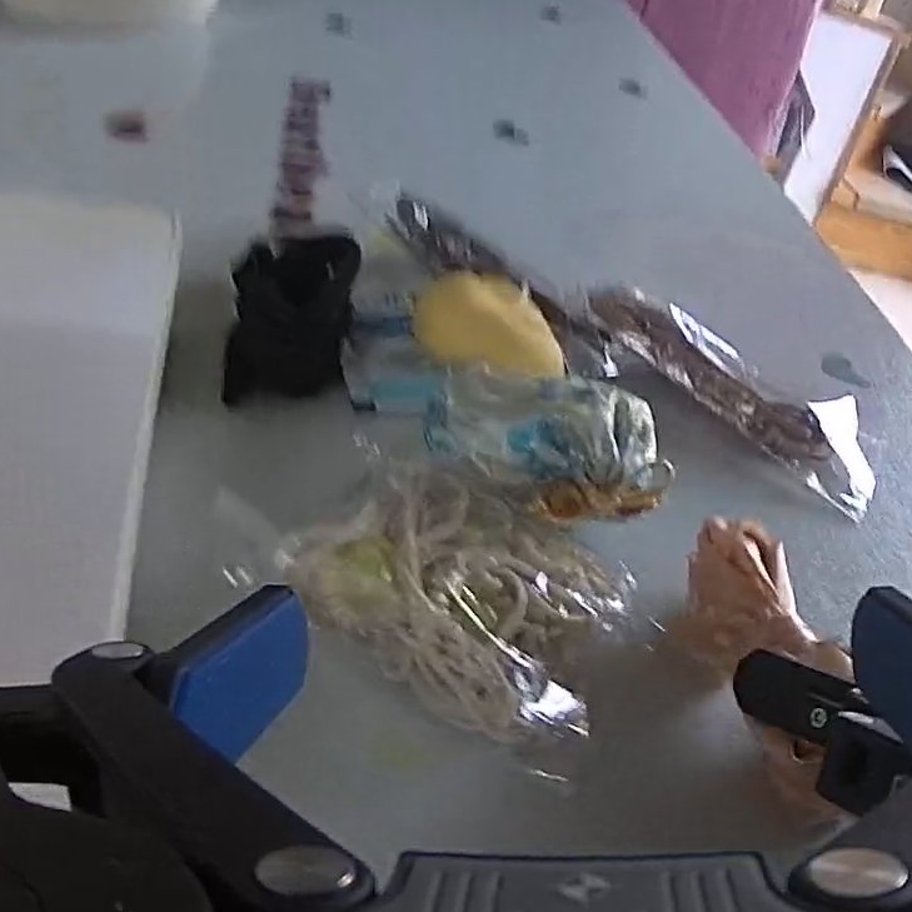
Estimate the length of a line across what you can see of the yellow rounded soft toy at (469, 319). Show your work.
Real size ~ 5.2 cm
Edge pixels: (413, 311), (551, 332)
Size in the image = sqrt((551 - 413)**2 + (332 - 311)**2) = 140 px
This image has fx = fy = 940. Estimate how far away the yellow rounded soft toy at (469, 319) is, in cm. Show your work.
Distance from the camera = focal length * real size / size in the image = 940 * 5.2 / 140 = 34.9 cm
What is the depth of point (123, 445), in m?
0.28
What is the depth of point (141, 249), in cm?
31.4
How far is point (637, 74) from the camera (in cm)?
83.3
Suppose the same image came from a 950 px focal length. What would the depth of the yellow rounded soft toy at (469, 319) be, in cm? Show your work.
Distance from the camera = focal length * real size / size in the image = 950 * 5.2 / 140 = 35.3 cm
